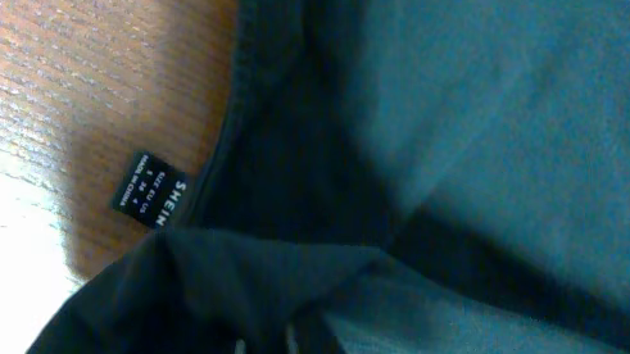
<question>What does the small neck label at x=146, y=200 measure across? Report lengths in cm. Just the number.</question>
<answer>1.9</answer>
<question>Please report the distance between the lens and the small neck label at x=146, y=200. Report lengths in cm. Just the number.</question>
<answer>13.4</answer>
